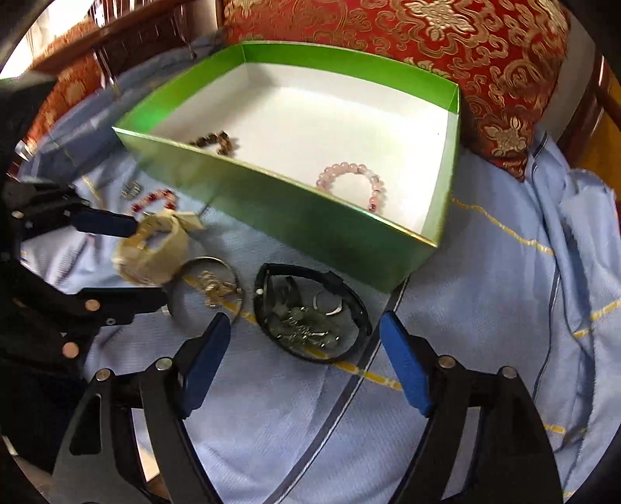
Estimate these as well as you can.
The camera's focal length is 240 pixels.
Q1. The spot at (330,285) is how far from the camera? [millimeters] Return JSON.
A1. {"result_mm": 144}

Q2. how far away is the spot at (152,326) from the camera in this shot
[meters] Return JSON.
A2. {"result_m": 0.145}

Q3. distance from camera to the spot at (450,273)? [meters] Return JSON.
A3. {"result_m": 0.155}

